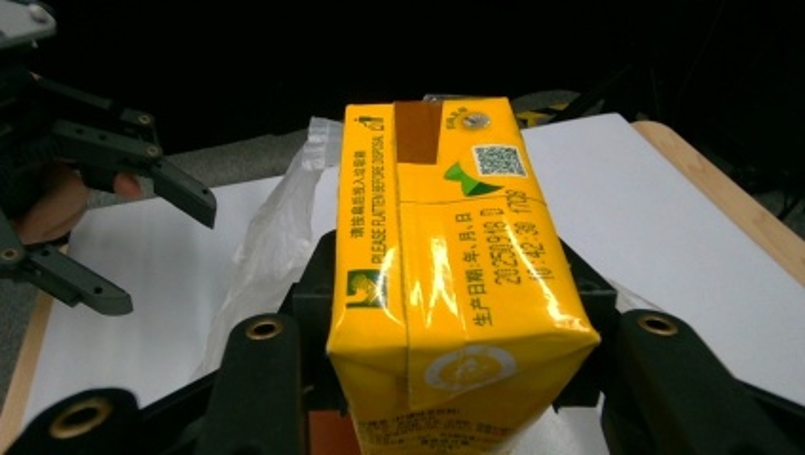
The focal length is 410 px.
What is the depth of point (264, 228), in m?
0.204
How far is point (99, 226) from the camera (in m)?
0.319
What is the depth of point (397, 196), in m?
0.082
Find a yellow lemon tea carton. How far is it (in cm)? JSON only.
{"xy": [462, 340], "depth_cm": 6.3}
